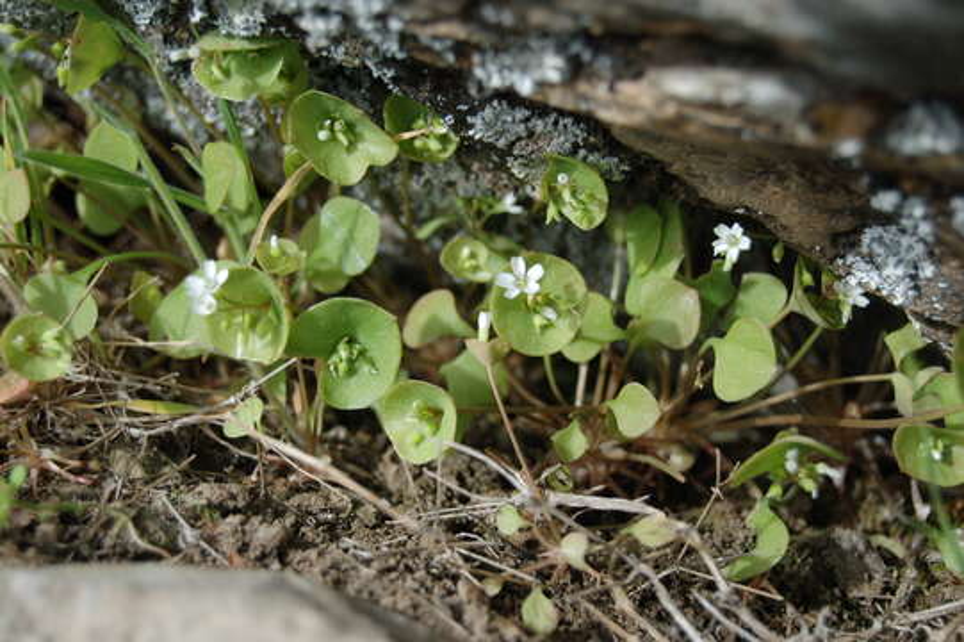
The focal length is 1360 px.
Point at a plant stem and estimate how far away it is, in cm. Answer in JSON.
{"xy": [786, 398], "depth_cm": 18.1}
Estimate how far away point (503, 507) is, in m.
0.165
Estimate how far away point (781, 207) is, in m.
0.163
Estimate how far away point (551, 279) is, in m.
0.177
